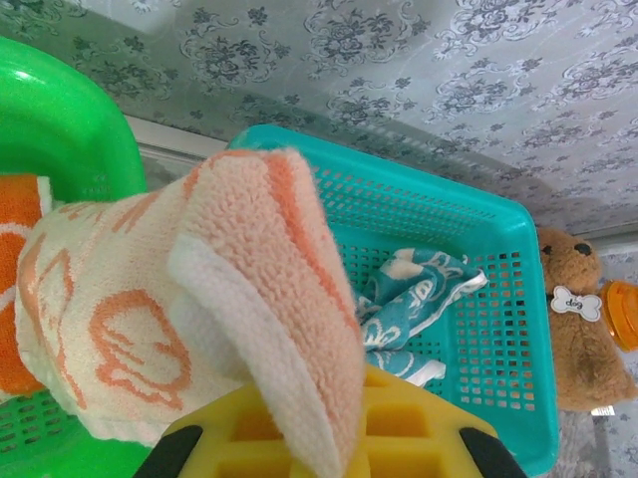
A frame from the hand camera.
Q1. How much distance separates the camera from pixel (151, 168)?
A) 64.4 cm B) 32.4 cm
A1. B) 32.4 cm

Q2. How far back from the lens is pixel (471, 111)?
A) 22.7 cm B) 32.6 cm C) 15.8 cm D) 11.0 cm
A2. B) 32.6 cm

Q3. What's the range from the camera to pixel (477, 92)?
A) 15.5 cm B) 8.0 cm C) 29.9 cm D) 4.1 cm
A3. C) 29.9 cm

